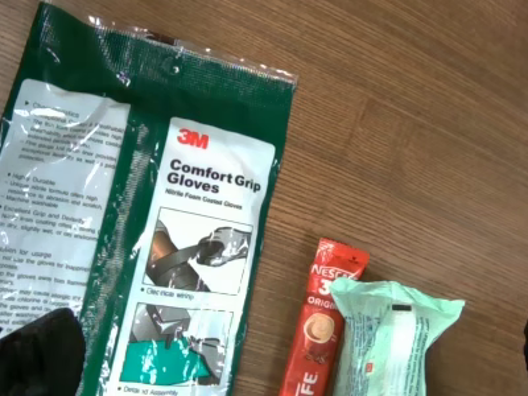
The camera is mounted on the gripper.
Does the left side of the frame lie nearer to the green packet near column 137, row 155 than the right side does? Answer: yes
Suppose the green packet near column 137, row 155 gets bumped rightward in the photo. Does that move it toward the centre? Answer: yes
